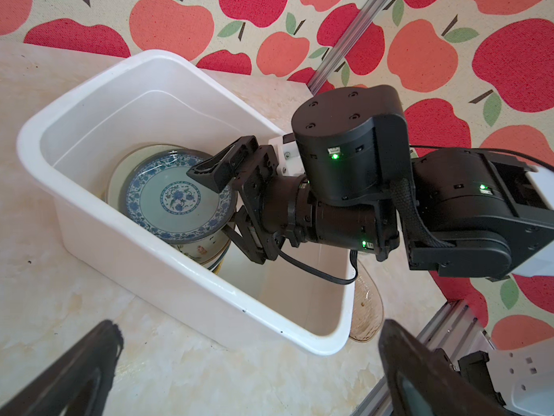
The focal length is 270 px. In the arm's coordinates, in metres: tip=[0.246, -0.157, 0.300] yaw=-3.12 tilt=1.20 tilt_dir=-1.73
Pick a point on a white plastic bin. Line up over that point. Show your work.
White plastic bin: at (35, 138)
Where the gripper would land: (129, 393)
Offset right in the picture ≈ -0.129 m
Offset up in the picture ≈ 0.136 m
Picture right, in the arm's axes = (cos(yaw), sin(yaw)) = (cos(-3.12), sin(-3.12)) = (-1.000, -0.022)
Picture up, in the arm's axes = (-sin(yaw), cos(yaw)) = (0.022, -1.000)
Move = offset right · picture right + offset up · picture up = -0.129 · (-1.000, -0.022) + 0.136 · (0.022, -1.000) = (0.132, -0.133) m
New position = tip + move = (0.246, -0.157) + (0.132, -0.133) = (0.378, -0.290) m
Distance to move = √(0.132² + (-0.133)²) = 0.187 m
Lined up already (within 0.02 m)? 0.187 ≥ 0.02, so no
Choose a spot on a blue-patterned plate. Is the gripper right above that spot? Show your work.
Blue-patterned plate: at (173, 196)
Where the gripper would land: (129, 393)
Offset right in the picture ≈ -0.003 m
Offset up in the picture ≈ 0.208 m
Picture right, in the arm's axes = (cos(yaw), sin(yaw)) = (cos(-3.12), sin(-3.12)) = (-1.000, -0.022)
Picture up, in the arm's axes = (-sin(yaw), cos(yaw)) = (0.022, -1.000)
Move = offset right · picture right + offset up · picture up = -0.003 · (-1.000, -0.022) + 0.208 · (0.022, -1.000) = (0.008, -0.208) m
New position = tip + move = (0.246, -0.157) + (0.008, -0.208) = (0.254, -0.365) m
Distance to move = √(0.008² + (-0.208)²) = 0.208 m
Lined up (within 0.02 m)? 0.208 ≥ 0.02, so no
